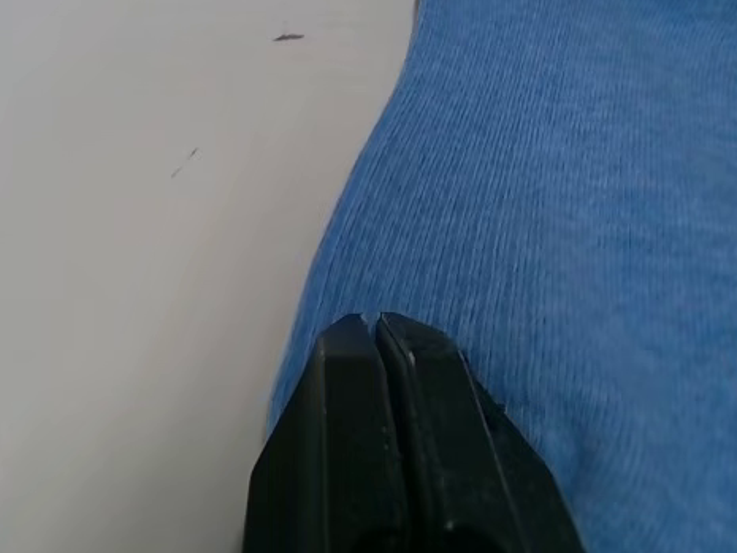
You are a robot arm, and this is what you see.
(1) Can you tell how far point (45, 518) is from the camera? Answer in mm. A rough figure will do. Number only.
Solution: 89
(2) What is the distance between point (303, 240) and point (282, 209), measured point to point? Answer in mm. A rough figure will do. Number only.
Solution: 9
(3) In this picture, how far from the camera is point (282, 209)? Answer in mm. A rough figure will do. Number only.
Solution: 124
